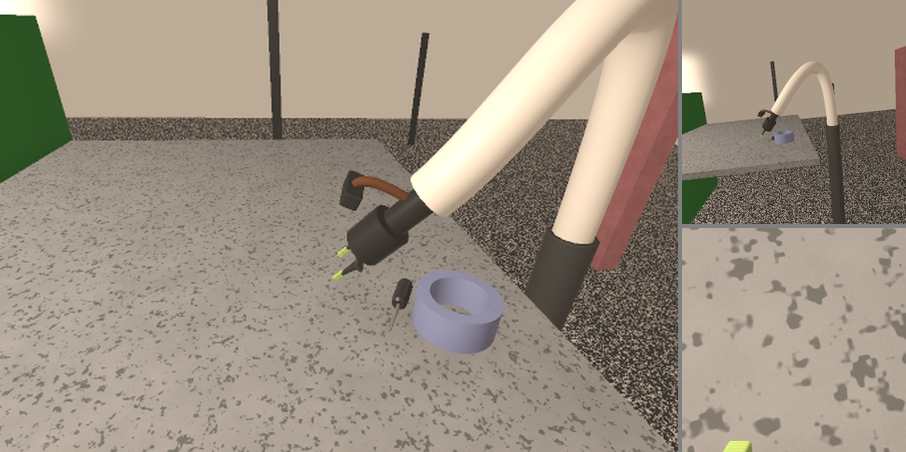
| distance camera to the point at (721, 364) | 14.3 centimetres |
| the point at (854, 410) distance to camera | 13.8 centimetres |
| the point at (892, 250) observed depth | 15.6 centimetres |
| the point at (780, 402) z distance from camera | 13.9 centimetres |
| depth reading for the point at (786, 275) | 15.3 centimetres |
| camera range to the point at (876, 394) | 14.0 centimetres |
